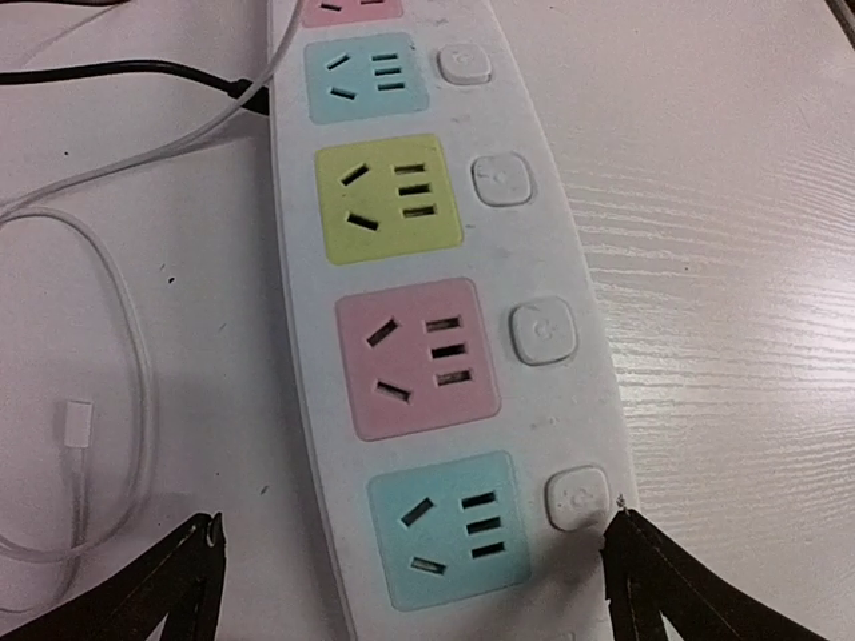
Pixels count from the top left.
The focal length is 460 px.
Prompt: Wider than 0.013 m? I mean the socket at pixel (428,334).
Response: yes

